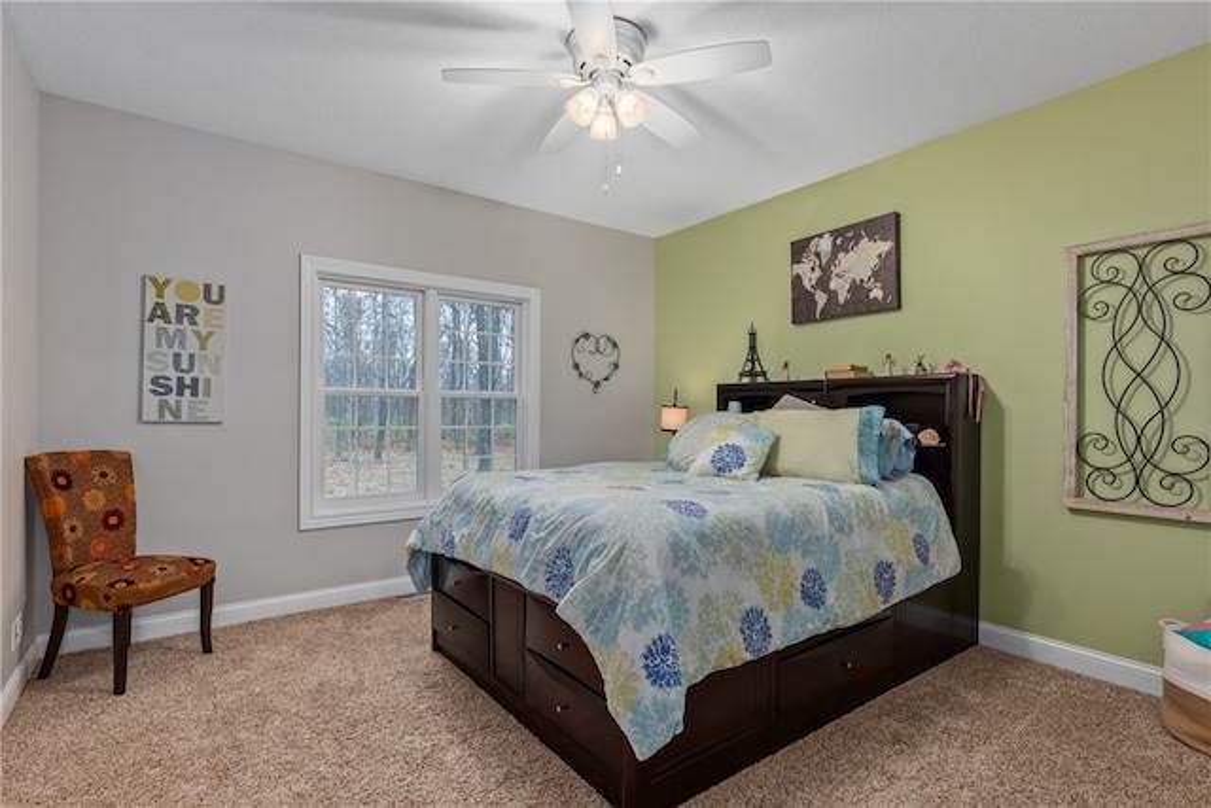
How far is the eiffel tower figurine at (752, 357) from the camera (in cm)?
409.0
